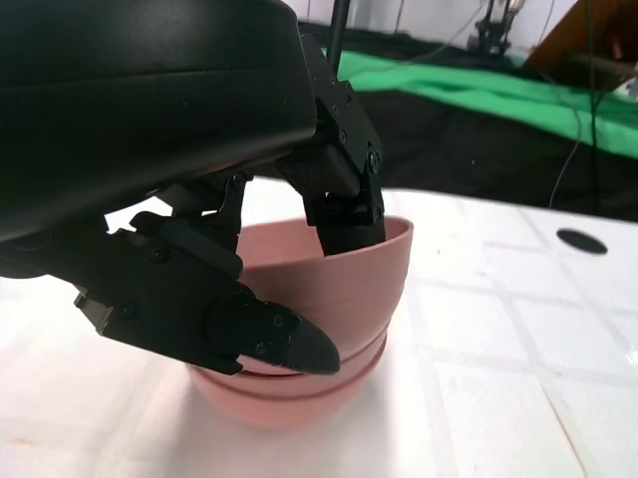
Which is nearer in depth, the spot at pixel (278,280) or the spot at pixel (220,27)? the spot at pixel (220,27)
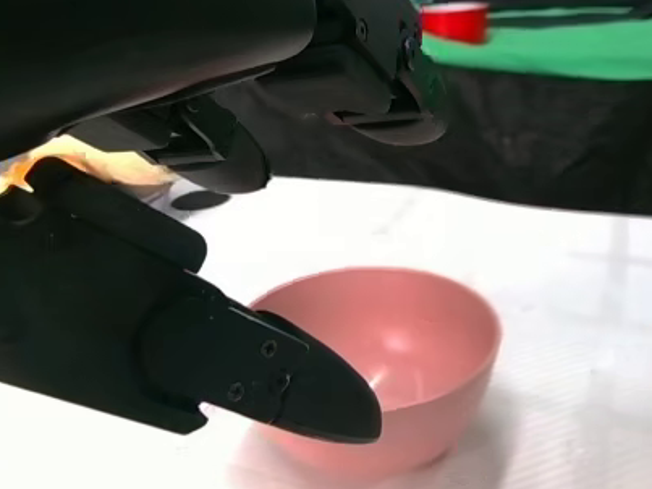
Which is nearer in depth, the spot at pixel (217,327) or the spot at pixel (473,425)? the spot at pixel (217,327)
